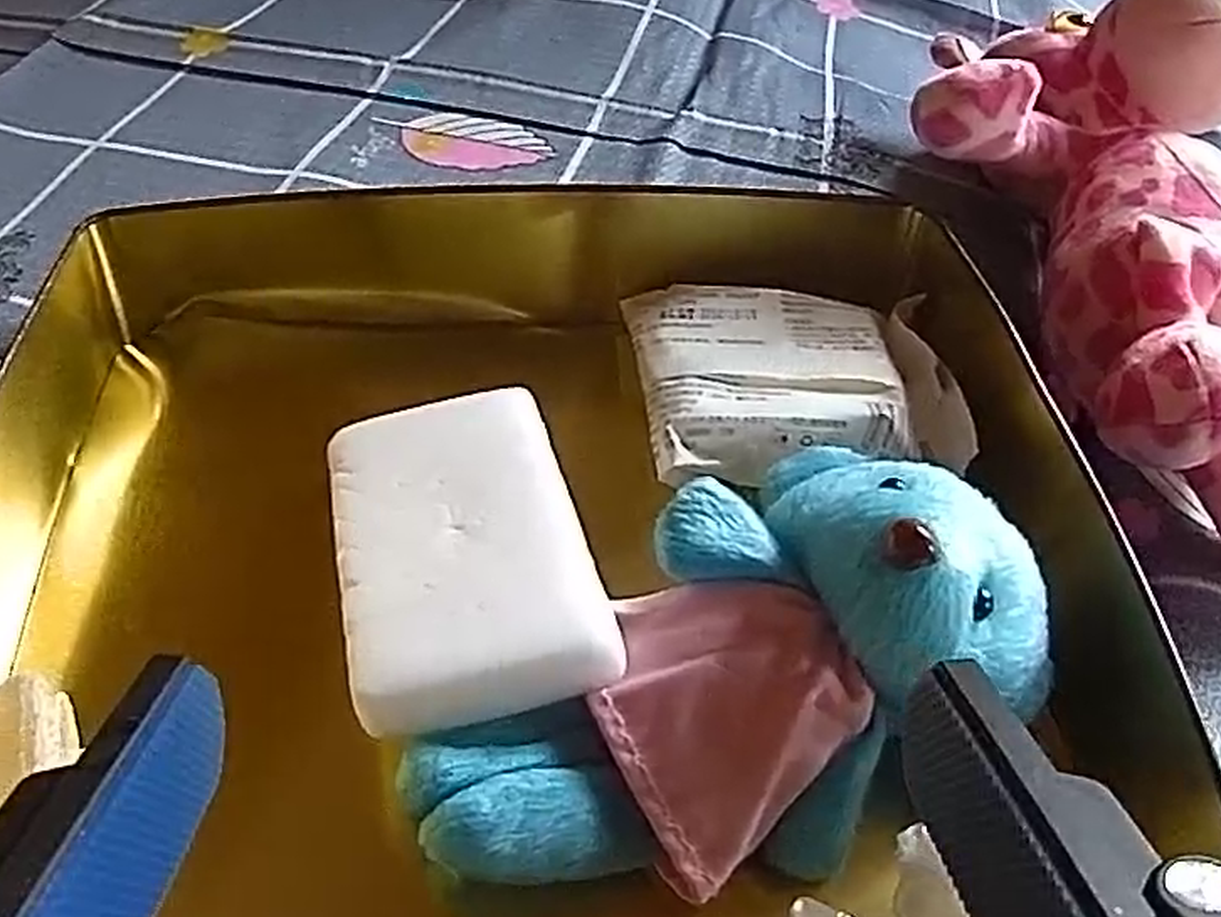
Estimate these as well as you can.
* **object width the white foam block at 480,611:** 5.6 centimeters
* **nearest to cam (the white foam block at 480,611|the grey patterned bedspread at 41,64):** The white foam block
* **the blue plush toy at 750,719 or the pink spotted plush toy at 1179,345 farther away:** The pink spotted plush toy
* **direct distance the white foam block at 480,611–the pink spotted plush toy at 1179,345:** 19.3 centimeters
